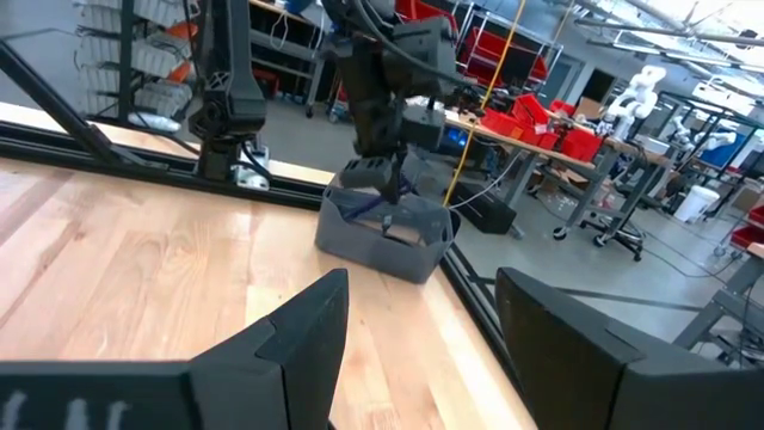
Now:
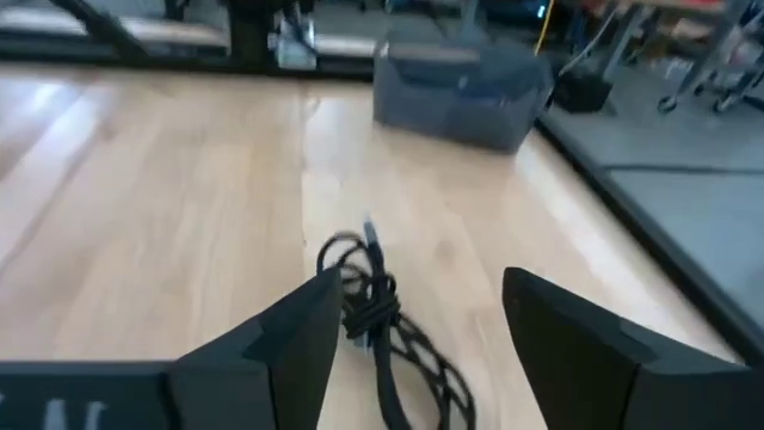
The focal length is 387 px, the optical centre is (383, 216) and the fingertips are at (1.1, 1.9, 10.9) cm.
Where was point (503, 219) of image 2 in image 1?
[404, 337]
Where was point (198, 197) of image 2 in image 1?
[157, 299]
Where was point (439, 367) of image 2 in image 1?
out of view
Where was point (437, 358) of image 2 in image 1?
out of view
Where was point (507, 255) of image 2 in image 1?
[404, 368]
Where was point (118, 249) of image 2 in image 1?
[83, 341]
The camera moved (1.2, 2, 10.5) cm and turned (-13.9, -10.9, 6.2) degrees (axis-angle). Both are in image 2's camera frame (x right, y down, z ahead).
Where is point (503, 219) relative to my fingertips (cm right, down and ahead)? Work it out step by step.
Same point in image 1: (404, 337)
Lens distortion: small
Without the rotation = (404, 337) rotated by (13.9, 10.9, -6.2) degrees = (485, 235)
Parallax in x = 485 − 503 = -18 px
Pixels from centre = 485 − 383 = 102 px
Depth = (focal length × move right − pixels from centre × move ahead) / parallax = (387 × 1.2 − 102 × 10.5) / (-18) = (464.4 − 1071) / (-18) = -606.6 / (-18) = 33.7 cm
Right of the camera = (x − centre x) × depth / focal length = (503 − 383) × 33.7 / 387 = 10.4 cm
Down from the camera = (y − centre y) × depth / focal length = (219 − 216) × 33.7 / 387 = 0.3 cm
From the fingertips = (right, down, depth) − fingertips = (10.4, 0.3, 33.7) − (1.1, 1.9, 10.9) = (9.3, -1.6, 22.8) cm
Between the fingers? no
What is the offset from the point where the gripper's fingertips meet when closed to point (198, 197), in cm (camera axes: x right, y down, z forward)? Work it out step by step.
Same point in image 1: (157, 299)
Lens distortion: small
Without the rotation = (157, 299) rotated by (13.9, 10.9, -6.2) degrees = (255, 218)
Parallax in x = 255 − 198 = 57 px
Pixels from centre = 255 − 383 = -128 px
Depth = (focal length × move right − pixels from centre × move ahead) / parallax = (387 × 1.2 − (-128) × 10.5) / 57 = (464.4 − (-1344)) / 57 = 1808.4 / 57 = 31.7 cm
Right of the camera = (x − centre x) × depth / focal length = (198 − 383) × 31.7 / 387 = -15.2 cm
Down from the camera = (y − centre y) × depth / focal length = (197 − 216) × 31.7 / 387 = -1.6 cm
From the fingertips = (right, down, depth) − fingertips = (-15.2, -1.6, 31.7) − (1.1, 1.9, 10.9) = (-16.3, -3.5, 20.8) cm
Between the fingers? no
